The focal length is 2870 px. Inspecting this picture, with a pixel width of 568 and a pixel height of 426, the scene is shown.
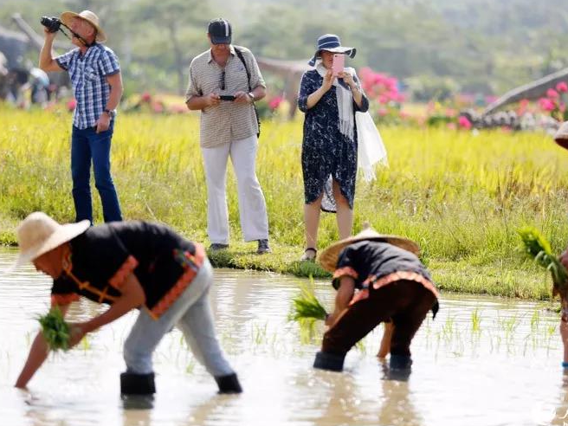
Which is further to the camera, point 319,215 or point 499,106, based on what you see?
point 499,106

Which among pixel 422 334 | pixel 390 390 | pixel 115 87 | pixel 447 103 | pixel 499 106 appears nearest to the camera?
pixel 390 390

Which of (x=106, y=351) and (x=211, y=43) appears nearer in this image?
(x=106, y=351)

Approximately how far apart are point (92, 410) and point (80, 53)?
964cm

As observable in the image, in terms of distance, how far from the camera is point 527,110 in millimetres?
57396

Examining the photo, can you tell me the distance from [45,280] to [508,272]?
11.6ft

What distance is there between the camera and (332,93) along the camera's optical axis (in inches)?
817

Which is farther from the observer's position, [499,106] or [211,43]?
[499,106]

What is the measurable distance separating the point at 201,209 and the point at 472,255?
3656 mm

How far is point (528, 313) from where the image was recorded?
17708mm

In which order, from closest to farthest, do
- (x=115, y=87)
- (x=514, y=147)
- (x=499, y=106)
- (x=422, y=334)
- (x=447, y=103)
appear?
(x=422, y=334) < (x=115, y=87) < (x=514, y=147) < (x=499, y=106) < (x=447, y=103)

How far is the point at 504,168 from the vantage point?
28.6 m

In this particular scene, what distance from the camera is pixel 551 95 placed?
48118 millimetres

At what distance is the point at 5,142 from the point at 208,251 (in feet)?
26.8

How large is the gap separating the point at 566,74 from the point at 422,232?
3172cm

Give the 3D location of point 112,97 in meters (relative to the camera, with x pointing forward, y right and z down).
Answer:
(21.01, -1.25, -0.85)

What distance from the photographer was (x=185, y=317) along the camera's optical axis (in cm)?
1225

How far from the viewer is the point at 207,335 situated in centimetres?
1226

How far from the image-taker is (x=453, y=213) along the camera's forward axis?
76.0 feet

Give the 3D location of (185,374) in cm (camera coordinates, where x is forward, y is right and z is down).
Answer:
(1329, -46, 75)

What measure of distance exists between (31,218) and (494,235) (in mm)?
10390

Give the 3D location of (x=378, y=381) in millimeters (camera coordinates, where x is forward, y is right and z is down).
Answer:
(13342, 442, 784)

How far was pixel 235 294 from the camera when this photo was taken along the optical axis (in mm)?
18238
